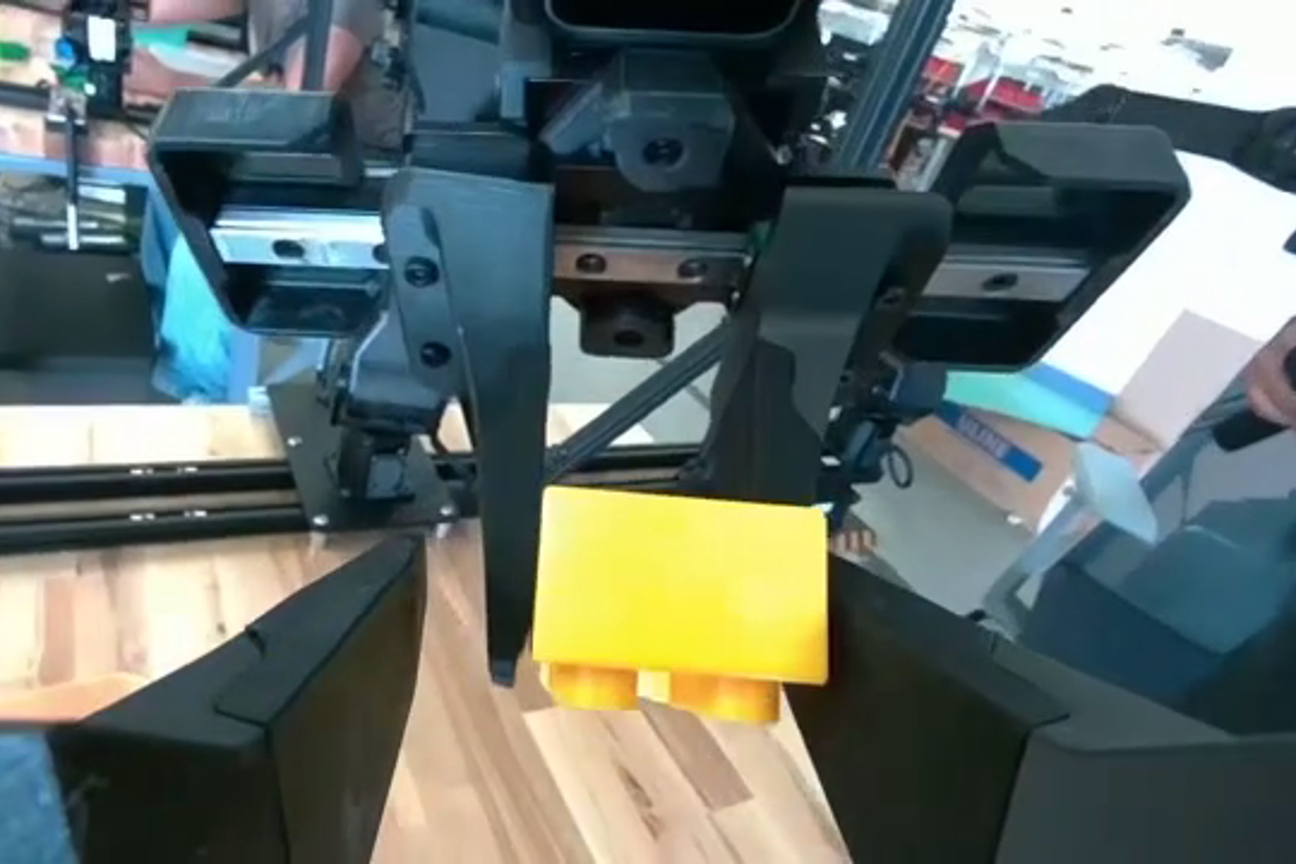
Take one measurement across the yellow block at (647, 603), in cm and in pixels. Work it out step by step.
True size: about 3.3 cm
Endpoints: (535, 594), (827, 618)
Size in the image = sqrt((827 - 535)^2 + (618 - 594)^2) = 293 px
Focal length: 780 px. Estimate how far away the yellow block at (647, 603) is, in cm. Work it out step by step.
Depth = focal length * true size / size in the image = 780 * 3.3 / 293 = 8.8 cm
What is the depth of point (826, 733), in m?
0.087
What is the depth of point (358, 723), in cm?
7.8
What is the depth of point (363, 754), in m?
0.080
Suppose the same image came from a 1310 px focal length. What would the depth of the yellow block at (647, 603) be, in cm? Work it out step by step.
Depth = focal length * true size / size in the image = 1310 * 3.3 / 293 = 14.8 cm
